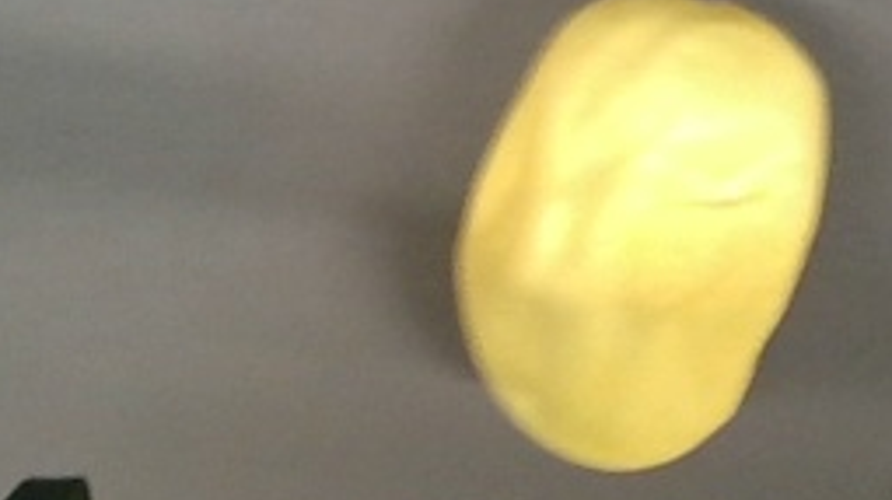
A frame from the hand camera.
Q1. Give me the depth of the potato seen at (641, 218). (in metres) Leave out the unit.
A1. 0.228

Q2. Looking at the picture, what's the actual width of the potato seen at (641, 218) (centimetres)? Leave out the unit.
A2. 6.2

